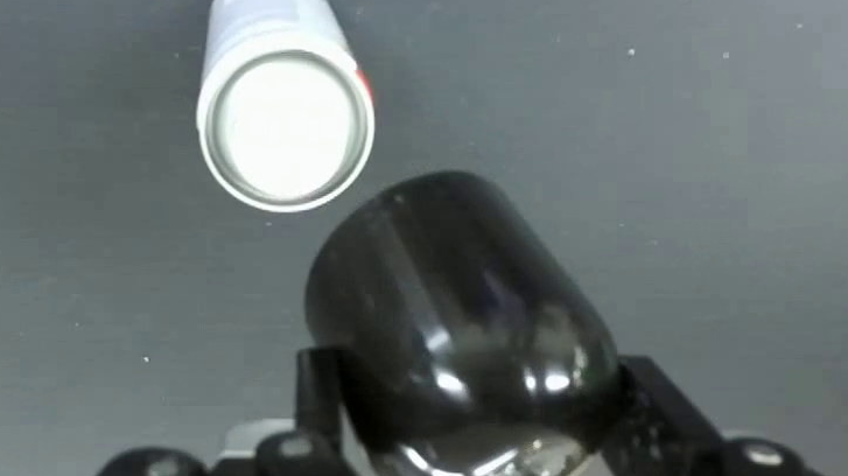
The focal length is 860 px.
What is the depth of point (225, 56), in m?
0.251
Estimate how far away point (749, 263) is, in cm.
46.4
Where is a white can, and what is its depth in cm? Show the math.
Position in the image: (285, 118)
Endpoints: (201, 86), (368, 86)
Size in the image = 368 - 201 = 167 px
Real size: about 4.9 cm
Depth = focal length * real size / size in the image = 860 * 4.9 / 167 = 25.2 cm
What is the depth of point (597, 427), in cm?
15.3
